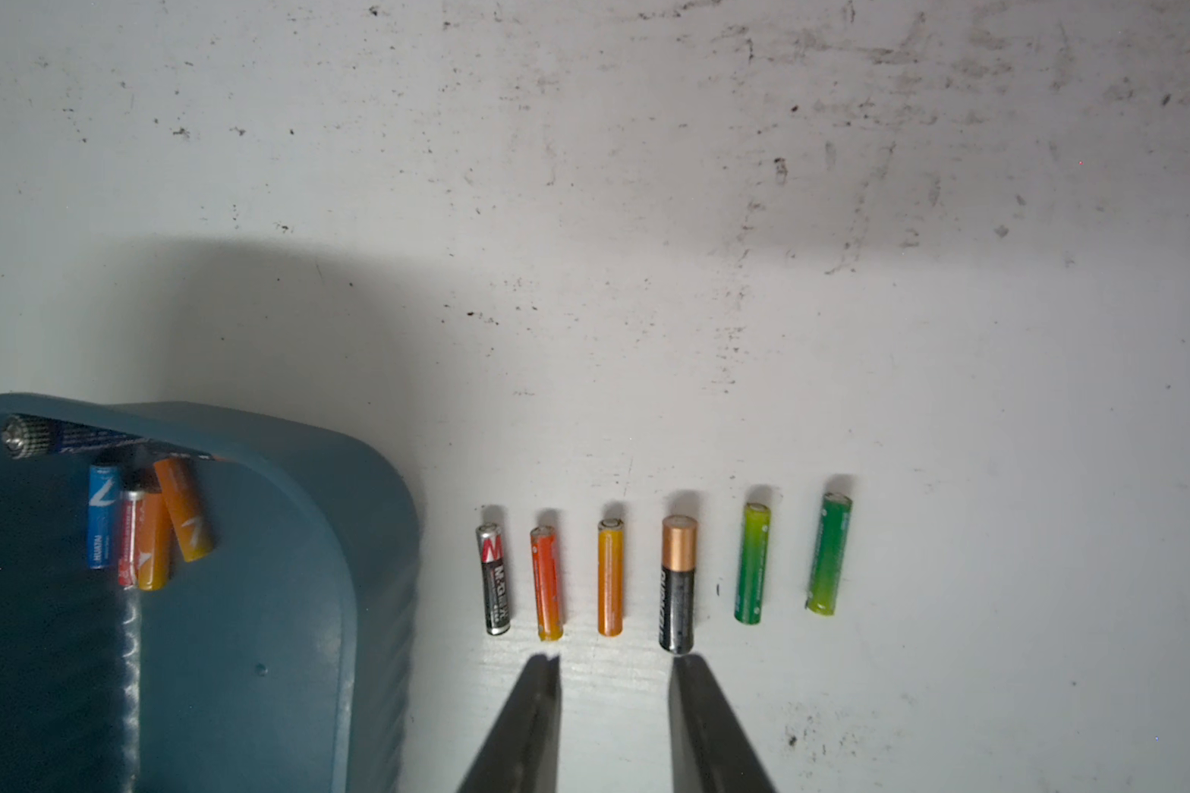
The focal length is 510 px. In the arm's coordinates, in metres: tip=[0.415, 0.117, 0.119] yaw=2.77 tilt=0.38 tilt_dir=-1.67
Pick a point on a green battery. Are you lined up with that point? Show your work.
Green battery: at (836, 511)
Spot straight below the gripper: (632, 498)
Offset right in the picture ≈ 0.076 m
Offset up in the picture ≈ 0.001 m
Picture right, in the arm's axes = (cos(yaw), sin(yaw)) = (cos(2.77), sin(2.77)) = (-0.932, 0.363)
Picture up, in the arm's axes = (-sin(yaw), cos(yaw)) = (-0.363, -0.932)
Move = offset right · picture right + offset up · picture up = 0.076 · (-0.932, 0.363) + 0.001 · (-0.363, -0.932) = (-0.071, 0.027) m
Target = tip + move = (0.415, 0.117) + (-0.071, 0.027) = (0.344, 0.144) m
Length of the move = √((-0.071)² + 0.027²) = 0.076 m
Lined up (within 0.02 m)? 0.076 ≥ 0.02, so no
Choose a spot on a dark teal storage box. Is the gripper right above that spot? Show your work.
Dark teal storage box: at (275, 627)
Spot straight below the gripper: (632, 498)
Offset right in the picture ≈ -0.161 m
Offset up in the picture ≈ -0.062 m
Picture right, in the arm's axes = (cos(yaw), sin(yaw)) = (cos(2.77), sin(2.77)) = (-0.932, 0.363)
Picture up, in the arm's axes = (-sin(yaw), cos(yaw)) = (-0.363, -0.932)
Move = offset right · picture right + offset up · picture up = -0.161 · (-0.932, 0.363) + (-0.062) · (-0.363, -0.932) = (0.173, -0.001) m
Target = tip + move = (0.415, 0.117) + (0.173, -0.001) = (0.588, 0.116) m
Length of the move = √(0.173² + (-0.001)²) = 0.173 m
Lined up (within 0.02 m)? 0.173 ≥ 0.02, so no
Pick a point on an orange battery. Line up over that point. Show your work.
Orange battery: at (173, 469)
Spot straight below the gripper: (632, 498)
Offset right in the picture ≈ -0.197 m
Offset up in the picture ≈ 0.008 m
Picture right, in the arm's axes = (cos(yaw), sin(yaw)) = (cos(2.77), sin(2.77)) = (-0.932, 0.363)
Picture up, in the arm's axes = (-sin(yaw), cos(yaw)) = (-0.363, -0.932)
Move = offset right · picture right + offset up · picture up = -0.197 · (-0.932, 0.363) + 0.008 · (-0.363, -0.932) = (0.181, -0.079) m
Target = tip + move = (0.415, 0.117) + (0.181, -0.079) = (0.596, 0.038) m
Length of the move = √(0.181² + (-0.079)²) = 0.197 m
Already lined up (within 0.02 m)? 0.197 ≥ 0.02, so no
